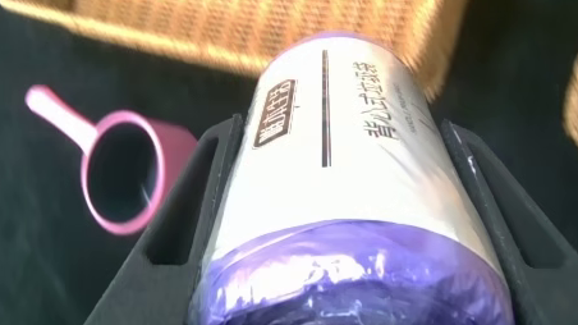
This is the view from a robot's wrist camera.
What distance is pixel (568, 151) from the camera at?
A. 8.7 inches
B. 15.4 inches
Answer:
A.
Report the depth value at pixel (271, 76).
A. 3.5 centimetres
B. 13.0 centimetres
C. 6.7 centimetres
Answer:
B.
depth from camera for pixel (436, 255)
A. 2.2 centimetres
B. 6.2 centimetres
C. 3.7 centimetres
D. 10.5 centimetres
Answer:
B.
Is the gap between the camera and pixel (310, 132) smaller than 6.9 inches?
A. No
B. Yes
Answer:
B.
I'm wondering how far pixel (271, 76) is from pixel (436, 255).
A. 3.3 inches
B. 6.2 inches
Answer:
A.
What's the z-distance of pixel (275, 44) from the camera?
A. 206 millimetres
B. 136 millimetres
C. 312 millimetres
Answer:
C.
